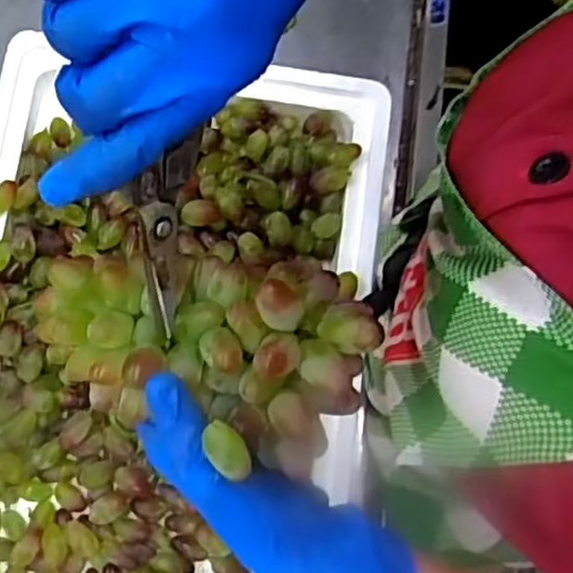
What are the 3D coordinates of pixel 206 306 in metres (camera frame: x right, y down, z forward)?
(-0.036, 0.009, 0.295)

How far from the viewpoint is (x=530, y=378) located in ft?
0.819

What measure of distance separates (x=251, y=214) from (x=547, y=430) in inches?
12.69

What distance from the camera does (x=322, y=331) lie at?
0.301 metres

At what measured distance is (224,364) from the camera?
0.913ft

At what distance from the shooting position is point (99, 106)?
0.201m

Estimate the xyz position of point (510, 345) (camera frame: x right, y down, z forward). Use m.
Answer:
(0.075, 0.022, 0.257)

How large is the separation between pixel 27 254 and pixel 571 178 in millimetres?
356

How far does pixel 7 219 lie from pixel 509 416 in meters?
0.381

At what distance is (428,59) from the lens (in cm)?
60.2

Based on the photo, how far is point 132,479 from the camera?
45.6cm

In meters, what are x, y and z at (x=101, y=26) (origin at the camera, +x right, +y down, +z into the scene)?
(-0.051, -0.070, 0.186)

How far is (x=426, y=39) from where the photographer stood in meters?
0.605

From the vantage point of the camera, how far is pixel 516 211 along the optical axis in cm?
25.7

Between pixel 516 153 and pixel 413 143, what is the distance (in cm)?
33.5

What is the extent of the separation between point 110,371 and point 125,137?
0.360ft

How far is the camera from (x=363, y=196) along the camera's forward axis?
540 millimetres
